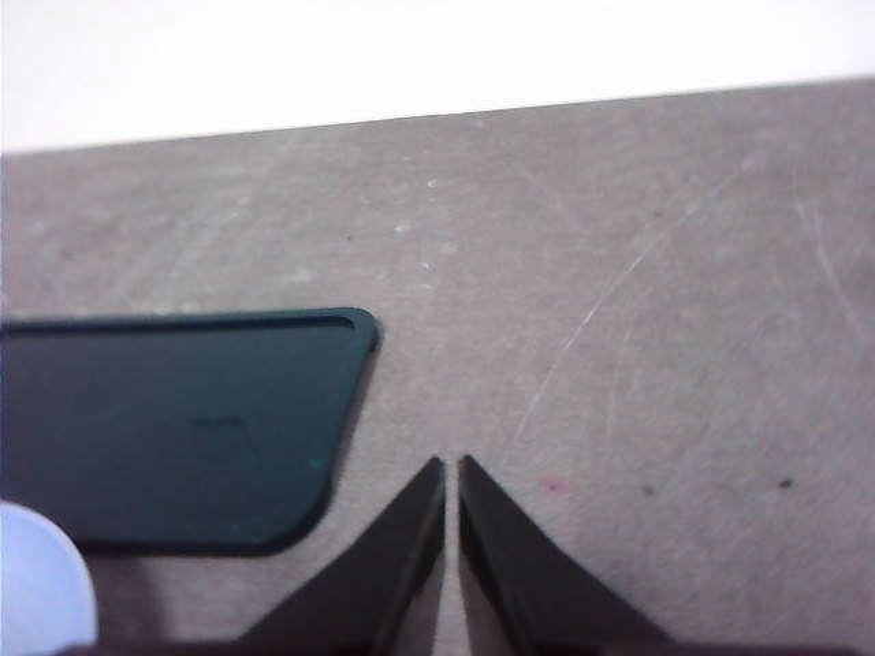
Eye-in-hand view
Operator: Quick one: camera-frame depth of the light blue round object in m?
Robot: 0.222 m
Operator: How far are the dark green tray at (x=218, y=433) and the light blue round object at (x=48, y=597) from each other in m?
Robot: 0.091 m
